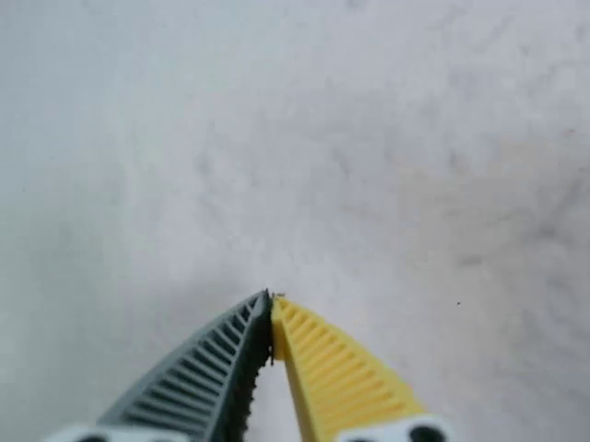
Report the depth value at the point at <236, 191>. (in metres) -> 0.177 metres
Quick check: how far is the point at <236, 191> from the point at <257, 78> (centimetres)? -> 5.8 centimetres
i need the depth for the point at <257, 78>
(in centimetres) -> 19.5 centimetres
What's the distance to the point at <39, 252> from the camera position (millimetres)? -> 176 millimetres
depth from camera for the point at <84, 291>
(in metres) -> 0.168 metres
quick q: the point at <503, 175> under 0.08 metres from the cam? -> No
